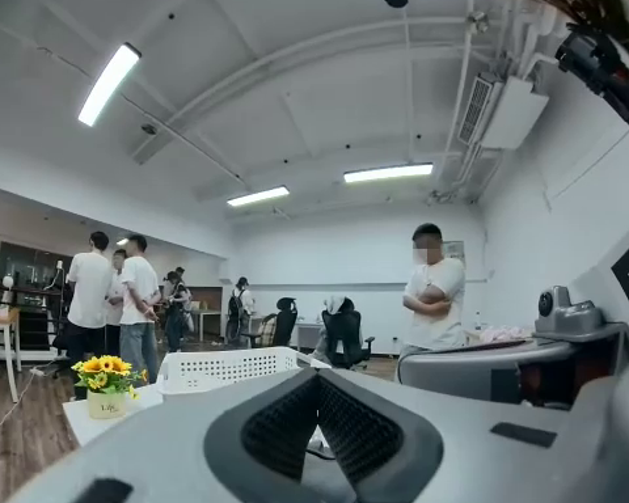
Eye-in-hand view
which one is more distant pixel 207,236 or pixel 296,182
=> pixel 207,236
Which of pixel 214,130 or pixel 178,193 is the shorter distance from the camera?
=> pixel 214,130
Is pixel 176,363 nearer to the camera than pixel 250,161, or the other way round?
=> pixel 176,363
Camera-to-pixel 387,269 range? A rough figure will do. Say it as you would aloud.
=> three hundred eighty-seven centimetres
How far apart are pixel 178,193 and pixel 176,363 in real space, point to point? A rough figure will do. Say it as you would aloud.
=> four hundred fifty-four centimetres
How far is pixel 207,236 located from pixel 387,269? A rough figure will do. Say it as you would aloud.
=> four hundred twenty-two centimetres
